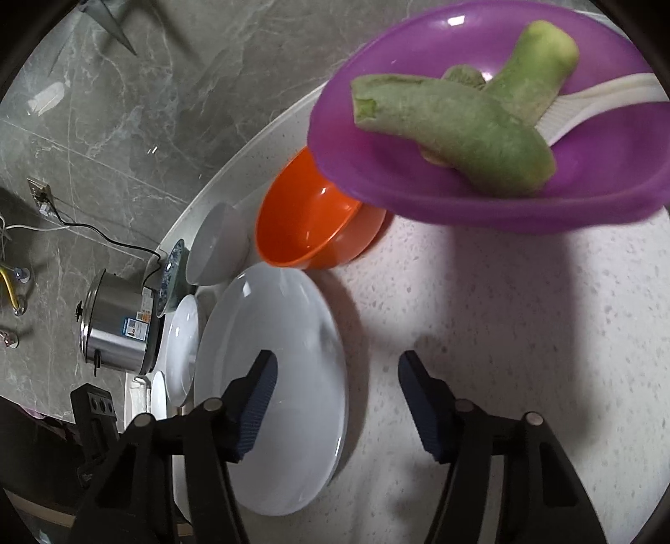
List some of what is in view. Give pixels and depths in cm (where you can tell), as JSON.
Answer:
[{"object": "white bowl", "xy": [213, 247], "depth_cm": 24.0}, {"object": "white spoon", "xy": [594, 104]}, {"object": "purple bowl", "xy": [418, 183]}, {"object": "white plate", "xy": [301, 391], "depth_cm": 17.8}, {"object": "orange bowl", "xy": [310, 226], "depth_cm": 20.8}, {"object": "steel rice cooker", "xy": [117, 322], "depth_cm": 40.6}]

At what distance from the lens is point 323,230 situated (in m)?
0.200

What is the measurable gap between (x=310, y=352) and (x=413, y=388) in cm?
10.3

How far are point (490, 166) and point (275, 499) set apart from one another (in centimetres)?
23.4

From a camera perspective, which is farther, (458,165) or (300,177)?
(300,177)

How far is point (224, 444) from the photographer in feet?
0.206

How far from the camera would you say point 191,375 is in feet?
1.011

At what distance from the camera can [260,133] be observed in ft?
0.830

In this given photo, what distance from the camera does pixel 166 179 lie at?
0.324 m

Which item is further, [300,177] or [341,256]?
[300,177]

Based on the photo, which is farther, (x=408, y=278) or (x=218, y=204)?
(x=218, y=204)

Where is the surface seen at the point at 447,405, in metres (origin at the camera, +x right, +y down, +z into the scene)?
(0.037, 0.039, 0.074)

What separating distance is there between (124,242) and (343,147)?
2.417ft

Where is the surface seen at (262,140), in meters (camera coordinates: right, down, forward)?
(-0.086, -0.171, 0.252)

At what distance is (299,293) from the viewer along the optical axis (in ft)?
0.663

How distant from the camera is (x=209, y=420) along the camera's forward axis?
67 millimetres

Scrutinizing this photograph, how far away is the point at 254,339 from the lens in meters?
0.234

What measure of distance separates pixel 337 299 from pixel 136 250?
2.450 feet
